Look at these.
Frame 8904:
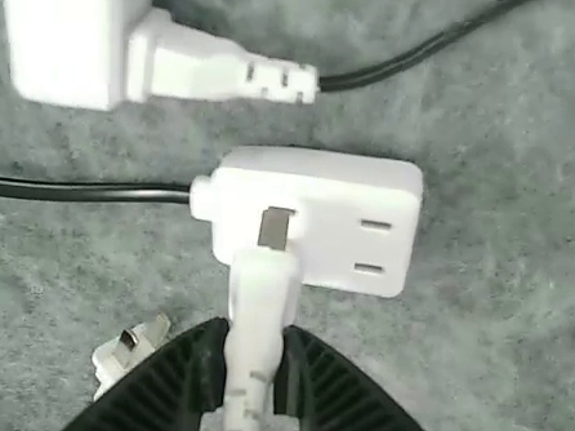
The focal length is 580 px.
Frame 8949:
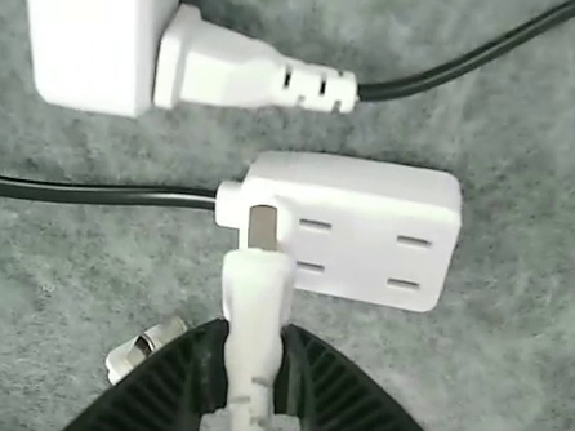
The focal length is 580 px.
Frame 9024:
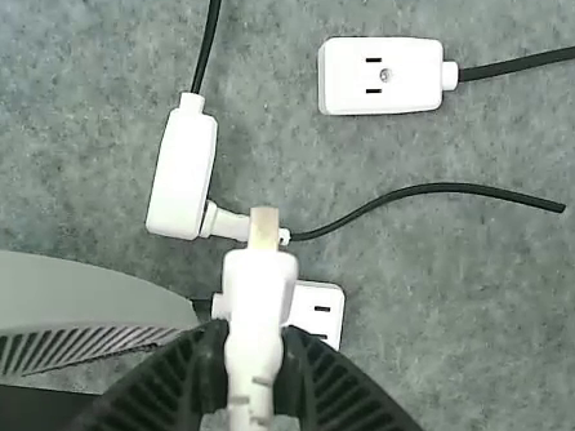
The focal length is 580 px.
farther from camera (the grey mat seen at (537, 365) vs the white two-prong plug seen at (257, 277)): grey mat
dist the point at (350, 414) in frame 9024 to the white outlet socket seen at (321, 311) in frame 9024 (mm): 149
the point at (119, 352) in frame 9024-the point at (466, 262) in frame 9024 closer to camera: point at (119, 352) in frame 9024
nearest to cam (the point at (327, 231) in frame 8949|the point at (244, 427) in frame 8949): point at (244, 427) in frame 8949
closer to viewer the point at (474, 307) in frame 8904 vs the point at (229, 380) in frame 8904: point at (229, 380) in frame 8904
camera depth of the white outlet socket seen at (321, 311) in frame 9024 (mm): 246
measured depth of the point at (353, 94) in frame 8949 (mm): 118
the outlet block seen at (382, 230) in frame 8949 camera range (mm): 129
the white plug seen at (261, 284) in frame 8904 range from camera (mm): 119
